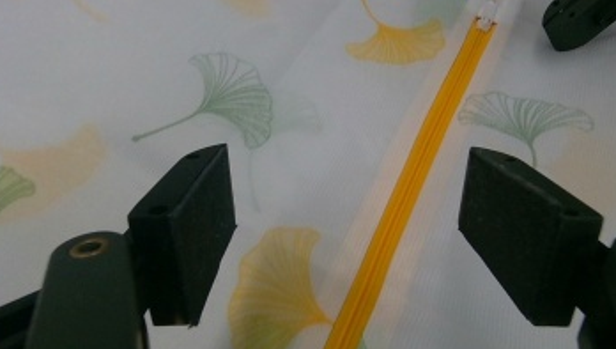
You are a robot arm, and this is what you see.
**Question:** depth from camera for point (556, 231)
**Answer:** The depth is 2.8 in.

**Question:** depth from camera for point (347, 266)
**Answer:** The depth is 5.5 in.

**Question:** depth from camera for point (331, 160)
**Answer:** The depth is 6.4 in.

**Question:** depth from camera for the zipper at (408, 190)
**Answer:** The depth is 6.2 in.

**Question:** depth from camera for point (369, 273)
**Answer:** The depth is 5.5 in.

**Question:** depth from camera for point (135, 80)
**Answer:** The depth is 7.0 in.

